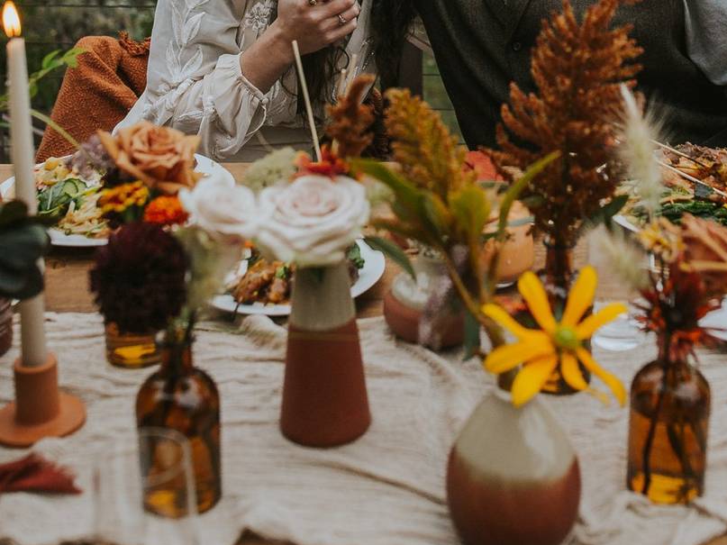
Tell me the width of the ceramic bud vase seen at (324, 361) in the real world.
6 cm.

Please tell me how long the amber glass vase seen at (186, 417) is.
13 cm.

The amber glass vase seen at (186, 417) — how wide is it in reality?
6 cm.

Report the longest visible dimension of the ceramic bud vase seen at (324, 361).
15 cm.

